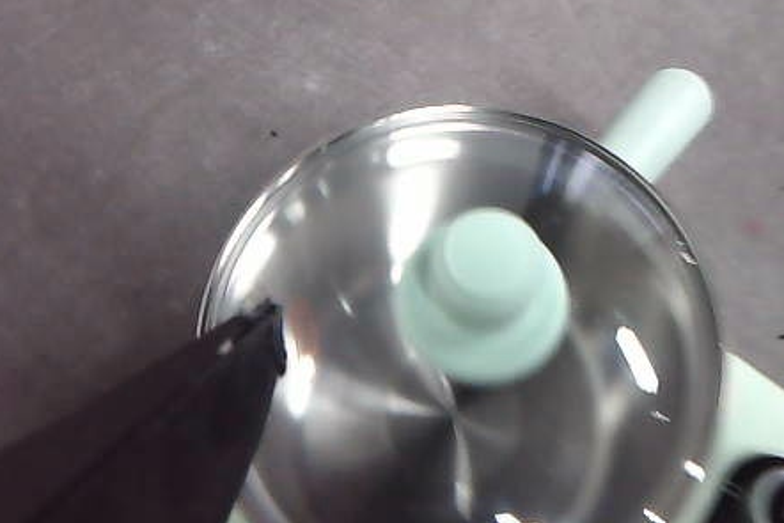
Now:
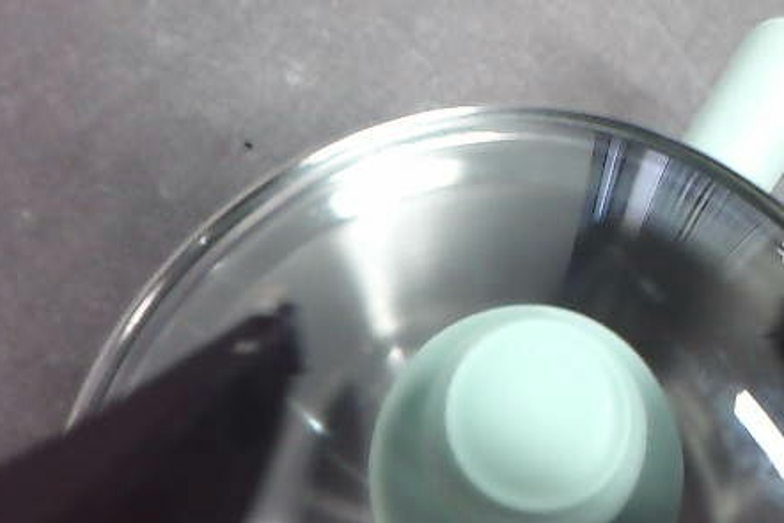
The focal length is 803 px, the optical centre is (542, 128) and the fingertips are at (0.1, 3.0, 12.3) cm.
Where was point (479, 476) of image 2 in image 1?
[459, 275]
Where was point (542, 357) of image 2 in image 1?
[495, 227]
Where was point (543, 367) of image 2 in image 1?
[496, 232]
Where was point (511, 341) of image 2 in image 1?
[480, 218]
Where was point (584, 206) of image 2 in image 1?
[534, 183]
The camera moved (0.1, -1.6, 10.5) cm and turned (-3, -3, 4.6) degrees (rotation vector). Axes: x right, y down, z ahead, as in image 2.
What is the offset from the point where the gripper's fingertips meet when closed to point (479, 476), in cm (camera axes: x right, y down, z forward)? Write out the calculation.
Match in image 1: (459, 275)
Lens distortion: small
Corrected for the turn = (459, 275) rotated by (3, 3, -4.6) degrees = (512, 236)
Parallax in y = 236 - 476 = -240 px
Pixels from centre = 236 - 128 = 108 px
Depth = (focal length * move down - pixels from centre * move ahead) / parallax = (803 * (-1.6) - 108 * 10.5) / (-240) = (-1284.8 - 1134) / (-240) = -2418.8 / (-240) = 10.1 cm
Right of the camera = (x - centre x) * depth / focal length = (479 - 542) * 10.1 / 803 = -0.8 cm
Down from the camera = (y - centre y) * depth / focal length = (476 - 128) * 10.1 / 803 = 4.4 cm
Offset = (right, down, depth) - fingertips = (-0.8, 4.4, 10.1) - (0.1, 3.0, 12.3) = (-0.9, 1.4, -2.2) cm
Between the fingers? maybe
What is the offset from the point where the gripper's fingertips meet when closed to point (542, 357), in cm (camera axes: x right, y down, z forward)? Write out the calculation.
Match in image 1: (495, 227)
Lens distortion: small
Corrected for the turn = (495, 227) rotated by (3, 3, -4.6) degrees = (544, 186)
Parallax in y = 186 - 357 = -171 px
Pixels from centre = 186 - 128 = 58 px
Depth = (focal length * move down - pixels from centre * move ahead) / parallax = (803 * (-1.6) - 58 * 10.5) / (-171) = (-1284.8 - 609) / (-171) = -1893.8 / (-171) = 11.1 cm
Right of the camera = (x - centre x) * depth / focal length = (542 - 542) * 11.1 / 803 = 0.0 cm
Down from the camera = (y - centre y) * depth / focal length = (357 - 128) * 11.1 / 803 = 3.2 cm
Offset = (right, down, depth) - fingertips = (0.0, 3.2, 11.1) - (0.1, 3.0, 12.3) = (-0.1, 0.2, -1.2) cm
Between the fingers? yes
